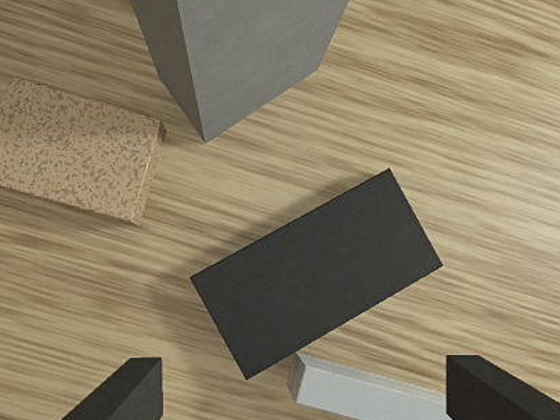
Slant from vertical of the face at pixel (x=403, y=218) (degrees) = 90
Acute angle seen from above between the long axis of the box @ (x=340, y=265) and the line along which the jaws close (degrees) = 28
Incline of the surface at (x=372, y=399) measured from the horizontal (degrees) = 0
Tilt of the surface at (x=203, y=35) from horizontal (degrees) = 90
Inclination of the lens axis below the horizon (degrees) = 80
